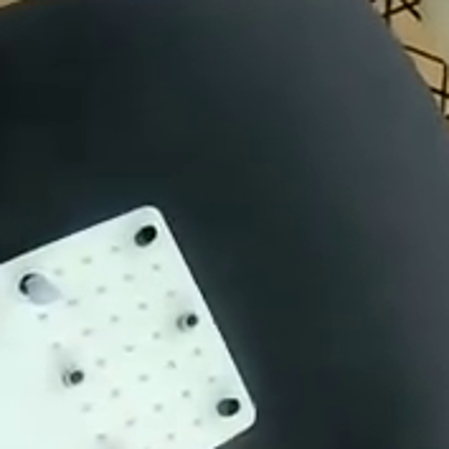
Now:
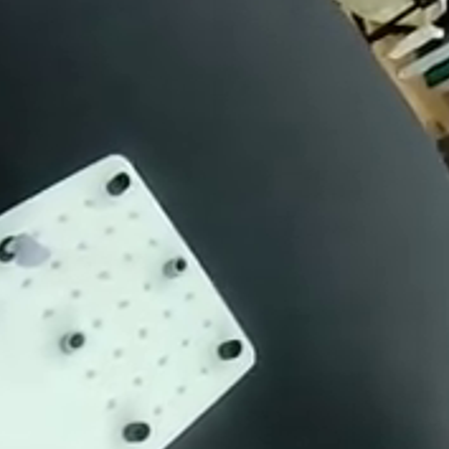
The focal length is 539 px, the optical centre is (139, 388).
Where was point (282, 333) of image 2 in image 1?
[290, 396]
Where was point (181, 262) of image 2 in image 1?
[193, 318]
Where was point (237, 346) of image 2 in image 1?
[235, 404]
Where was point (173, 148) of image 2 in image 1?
[208, 207]
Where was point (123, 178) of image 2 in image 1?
[150, 231]
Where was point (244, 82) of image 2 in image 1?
[297, 145]
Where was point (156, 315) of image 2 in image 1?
[159, 364]
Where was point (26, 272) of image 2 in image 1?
[42, 307]
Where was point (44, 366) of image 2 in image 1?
[44, 394]
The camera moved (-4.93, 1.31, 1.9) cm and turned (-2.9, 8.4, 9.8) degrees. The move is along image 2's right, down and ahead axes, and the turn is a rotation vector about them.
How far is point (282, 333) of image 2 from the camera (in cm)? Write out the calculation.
Match in image 1: (290, 396)
Lens distortion: too large to triangulate
Depth ≈ 35.7 cm
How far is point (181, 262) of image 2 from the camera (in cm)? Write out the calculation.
Match in image 1: (193, 318)
Lens distortion: small
With the camera's turn undone = (193, 318) rotated by (2.9, -8.4, -9.8) degrees = (99, 289)
Shift in x = 99 − 181 = -82 px
Pixels from centre = 99 − 139 = -40 px
Depth = (focal length × move right − pixels from centre × move ahead) ÷ shift = (539 × (-4.93) − (-40) × 1.9) ÷ (-82) = (-2657.27 − (-76)) ÷ (-82) = -2581.27 ÷ (-82) = 31.5 cm
